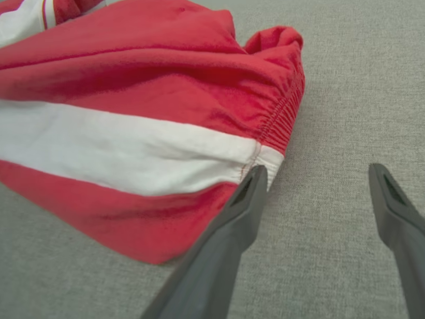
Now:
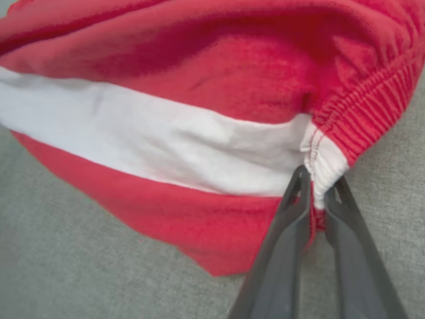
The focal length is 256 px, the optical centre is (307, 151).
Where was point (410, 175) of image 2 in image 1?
[292, 182]
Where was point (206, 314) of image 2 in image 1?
[136, 304]
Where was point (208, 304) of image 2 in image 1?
[138, 296]
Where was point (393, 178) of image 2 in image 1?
[281, 185]
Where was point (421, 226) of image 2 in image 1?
[297, 216]
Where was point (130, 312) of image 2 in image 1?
[68, 316]
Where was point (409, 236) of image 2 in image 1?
[289, 224]
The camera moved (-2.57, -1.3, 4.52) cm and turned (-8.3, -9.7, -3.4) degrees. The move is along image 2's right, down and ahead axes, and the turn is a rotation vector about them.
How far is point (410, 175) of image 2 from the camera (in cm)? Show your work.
Match in image 1: (292, 182)
Lens distortion: small
Corrected for the turn = (292, 182) rotated by (8.3, 9.7, 3.4) degrees = (335, 145)
Disparity in x = 335 - 410 = -75 px
Pixels from centre = 335 - 307 = 28 px
Depth = (focal length * move right - pixels from centre * move ahead) / disparity = (256 * (-2.57) - 28 * 4.52) / (-75) = (-657.92 - 126.56) / (-75) = -784.48 / (-75) = 10.5 cm
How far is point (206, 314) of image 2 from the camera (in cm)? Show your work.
Match in image 1: (136, 304)
Lens distortion: too large to triangulate
Depth by eye ~ 10.2 cm
